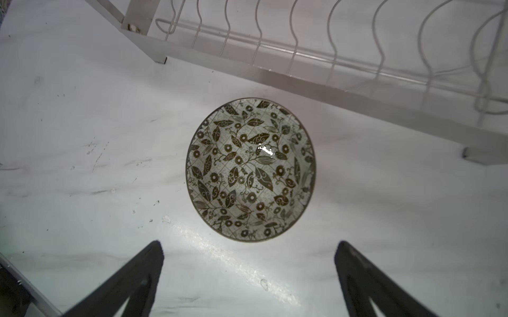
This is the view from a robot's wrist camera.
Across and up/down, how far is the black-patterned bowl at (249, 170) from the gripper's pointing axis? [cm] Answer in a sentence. You'd move 0.1 cm right and 2.1 cm down.
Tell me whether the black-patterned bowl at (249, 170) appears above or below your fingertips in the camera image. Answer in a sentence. The black-patterned bowl at (249, 170) appears above the fingertips in the camera image.
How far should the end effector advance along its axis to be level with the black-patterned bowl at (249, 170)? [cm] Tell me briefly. 11.1 cm or so.
